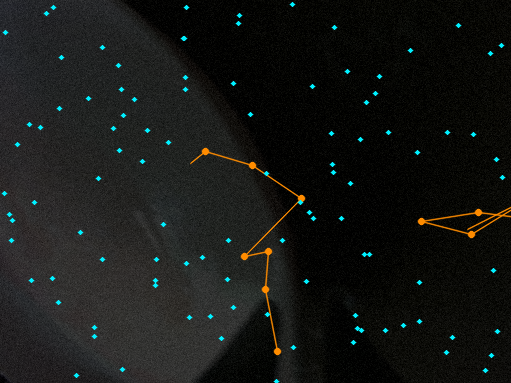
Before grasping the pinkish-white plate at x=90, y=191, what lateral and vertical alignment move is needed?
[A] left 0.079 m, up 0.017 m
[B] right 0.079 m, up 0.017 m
[A]

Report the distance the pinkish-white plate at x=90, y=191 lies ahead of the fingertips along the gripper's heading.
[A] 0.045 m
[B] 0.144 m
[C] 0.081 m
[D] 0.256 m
[A]

